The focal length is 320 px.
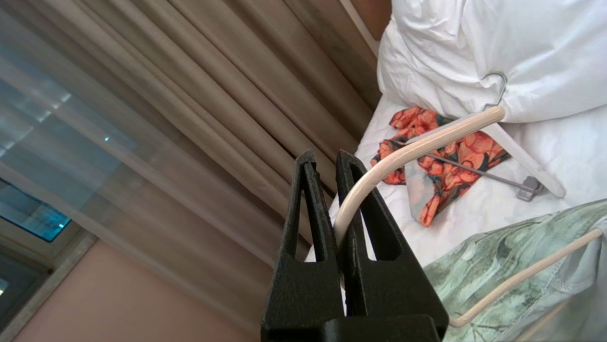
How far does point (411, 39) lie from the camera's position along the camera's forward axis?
89.6 cm

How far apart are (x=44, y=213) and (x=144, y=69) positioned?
674 mm

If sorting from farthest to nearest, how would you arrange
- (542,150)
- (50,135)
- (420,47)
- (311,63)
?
(311,63) → (50,135) → (420,47) → (542,150)

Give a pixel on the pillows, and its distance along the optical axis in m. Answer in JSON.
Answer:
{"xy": [484, 42], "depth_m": 0.726}

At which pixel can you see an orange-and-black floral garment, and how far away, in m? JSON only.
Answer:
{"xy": [453, 167], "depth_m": 0.798}

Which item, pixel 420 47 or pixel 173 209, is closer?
pixel 420 47

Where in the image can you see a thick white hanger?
(533, 162)

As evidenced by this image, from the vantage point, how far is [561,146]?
65.4 cm

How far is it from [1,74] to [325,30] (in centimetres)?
153.4

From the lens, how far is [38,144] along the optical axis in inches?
46.63

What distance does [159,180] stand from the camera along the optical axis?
138.4 cm

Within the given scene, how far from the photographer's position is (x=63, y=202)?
1202 millimetres

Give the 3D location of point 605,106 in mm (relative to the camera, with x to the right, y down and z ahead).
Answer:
(619, -131, 641)

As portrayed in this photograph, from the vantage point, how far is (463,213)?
28.33 inches

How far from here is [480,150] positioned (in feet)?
2.51

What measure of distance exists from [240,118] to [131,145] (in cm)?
48.5

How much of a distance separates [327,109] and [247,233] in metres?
0.85

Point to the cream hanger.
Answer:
[418,145]

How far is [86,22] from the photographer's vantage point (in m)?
1.17

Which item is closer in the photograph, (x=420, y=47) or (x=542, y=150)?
(x=542, y=150)

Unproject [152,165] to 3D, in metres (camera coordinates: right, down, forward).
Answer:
(-0.654, -0.024, 1.381)
